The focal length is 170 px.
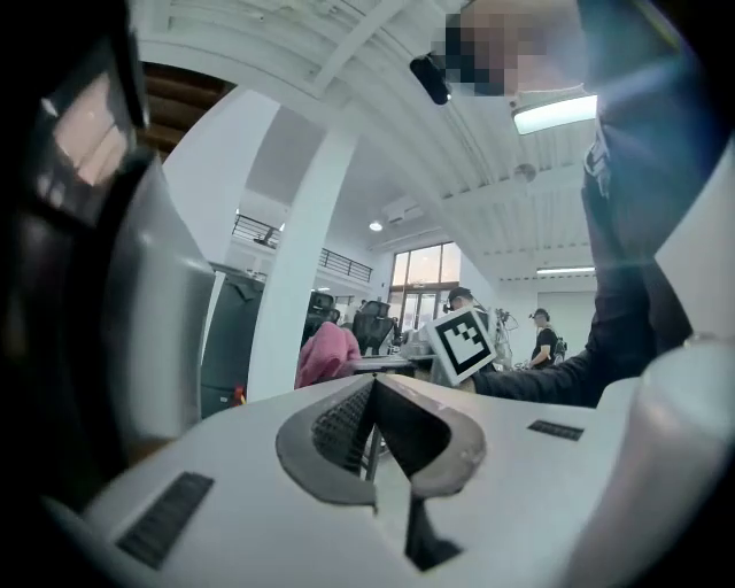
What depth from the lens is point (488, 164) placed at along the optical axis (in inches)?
55.45

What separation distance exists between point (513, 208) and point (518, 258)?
4.849 feet

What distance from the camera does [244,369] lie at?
993mm

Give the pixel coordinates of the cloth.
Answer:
[327,350]

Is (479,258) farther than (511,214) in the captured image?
Yes

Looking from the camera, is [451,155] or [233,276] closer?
[233,276]

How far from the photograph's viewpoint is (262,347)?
0.728 m

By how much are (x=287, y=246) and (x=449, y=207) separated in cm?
214.8

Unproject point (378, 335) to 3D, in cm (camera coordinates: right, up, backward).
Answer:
(8.4, -53.2, -194.4)

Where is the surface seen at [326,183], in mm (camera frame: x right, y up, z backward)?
(-274, 658, -958)

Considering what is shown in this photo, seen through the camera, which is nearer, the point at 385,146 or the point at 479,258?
the point at 385,146

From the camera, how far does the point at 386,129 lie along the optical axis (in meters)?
1.302

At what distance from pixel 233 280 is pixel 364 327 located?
4.269ft

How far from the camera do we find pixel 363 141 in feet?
4.217

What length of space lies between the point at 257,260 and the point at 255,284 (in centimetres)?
559.2

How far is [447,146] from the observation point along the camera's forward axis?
1.367m

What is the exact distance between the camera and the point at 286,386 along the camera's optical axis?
0.786m

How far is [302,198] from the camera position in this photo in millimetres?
865
